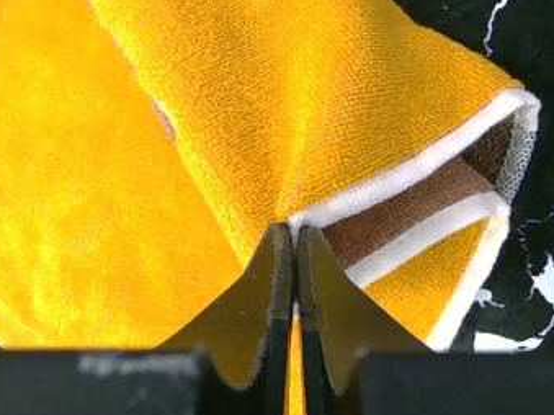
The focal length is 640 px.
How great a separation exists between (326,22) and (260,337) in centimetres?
10.7

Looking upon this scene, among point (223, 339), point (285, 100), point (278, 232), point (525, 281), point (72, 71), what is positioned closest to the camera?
point (223, 339)

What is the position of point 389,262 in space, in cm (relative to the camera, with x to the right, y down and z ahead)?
(2.8, 1.3, 15.7)

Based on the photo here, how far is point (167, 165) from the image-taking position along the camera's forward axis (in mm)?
236

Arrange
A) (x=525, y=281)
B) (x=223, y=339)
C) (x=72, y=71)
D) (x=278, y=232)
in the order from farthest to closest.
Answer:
(x=72, y=71) → (x=525, y=281) → (x=278, y=232) → (x=223, y=339)

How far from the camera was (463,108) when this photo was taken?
0.16 metres

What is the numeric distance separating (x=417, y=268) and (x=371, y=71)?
53mm

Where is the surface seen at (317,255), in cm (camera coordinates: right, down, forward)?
(0.8, 0.9, 12.2)

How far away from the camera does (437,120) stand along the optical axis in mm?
156

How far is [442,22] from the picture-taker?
0.20 m

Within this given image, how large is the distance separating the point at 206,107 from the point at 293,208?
0.04 m

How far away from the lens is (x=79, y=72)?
0.25 m

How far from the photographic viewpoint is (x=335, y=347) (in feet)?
0.27

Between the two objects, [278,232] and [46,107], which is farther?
[46,107]

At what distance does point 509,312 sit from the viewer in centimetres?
19.2

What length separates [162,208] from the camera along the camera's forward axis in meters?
0.24

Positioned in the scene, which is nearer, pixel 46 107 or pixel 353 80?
pixel 353 80

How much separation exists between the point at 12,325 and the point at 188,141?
14.9 cm

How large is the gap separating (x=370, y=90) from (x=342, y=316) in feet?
0.26

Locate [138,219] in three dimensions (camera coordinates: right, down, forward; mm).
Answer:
(-51, 4, 242)

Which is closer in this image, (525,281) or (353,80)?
(353,80)

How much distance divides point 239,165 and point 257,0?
51mm

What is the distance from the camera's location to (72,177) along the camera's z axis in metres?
0.26
